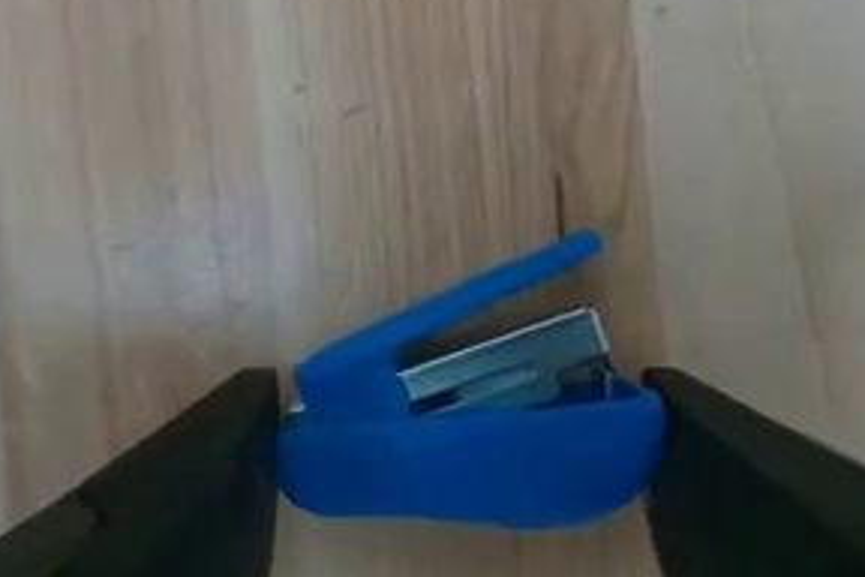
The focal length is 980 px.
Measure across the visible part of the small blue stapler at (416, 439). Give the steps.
Physical size ≈ 3.8 cm
Endpoints: (285, 490), (607, 367)
Size in the image = √((607 - 285)² + (490 - 367)²) = 345 px
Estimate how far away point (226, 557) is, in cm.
7.8
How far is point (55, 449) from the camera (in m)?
0.114
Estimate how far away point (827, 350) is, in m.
0.110
